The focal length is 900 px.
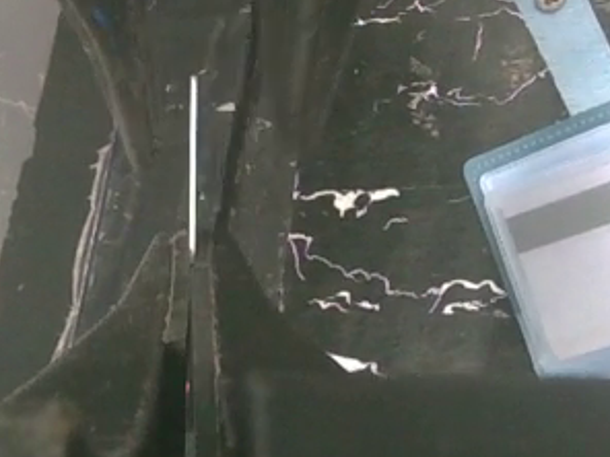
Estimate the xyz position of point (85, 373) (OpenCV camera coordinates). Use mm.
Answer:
(-22, 14, 87)

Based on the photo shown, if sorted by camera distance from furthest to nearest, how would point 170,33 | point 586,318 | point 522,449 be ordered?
point 170,33 > point 586,318 > point 522,449

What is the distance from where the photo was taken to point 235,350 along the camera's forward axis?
0.093 meters

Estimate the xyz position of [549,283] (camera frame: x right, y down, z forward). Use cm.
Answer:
(7.6, 1.6, 29.4)

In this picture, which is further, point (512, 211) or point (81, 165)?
point (81, 165)

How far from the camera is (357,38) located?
1.237 feet

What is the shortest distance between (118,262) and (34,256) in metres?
0.050

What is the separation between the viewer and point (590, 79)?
0.316 meters

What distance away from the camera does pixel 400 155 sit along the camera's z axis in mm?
350

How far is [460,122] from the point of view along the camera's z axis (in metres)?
0.343

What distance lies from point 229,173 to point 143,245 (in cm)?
5.1

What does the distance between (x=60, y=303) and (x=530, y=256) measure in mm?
210

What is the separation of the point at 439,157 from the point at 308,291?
71 millimetres

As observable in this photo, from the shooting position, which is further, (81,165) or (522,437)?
(81,165)

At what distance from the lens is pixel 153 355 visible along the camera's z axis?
9.2 cm

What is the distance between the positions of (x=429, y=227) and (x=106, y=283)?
14.8 centimetres

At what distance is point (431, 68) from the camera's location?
35.7cm

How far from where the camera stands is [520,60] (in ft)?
1.118

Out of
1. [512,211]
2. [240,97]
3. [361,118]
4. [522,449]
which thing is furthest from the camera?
[240,97]

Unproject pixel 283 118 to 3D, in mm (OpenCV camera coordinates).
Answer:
(-5, -23, 181)

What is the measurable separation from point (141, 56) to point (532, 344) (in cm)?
18.7

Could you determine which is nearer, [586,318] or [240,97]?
[586,318]

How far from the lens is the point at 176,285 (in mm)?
116
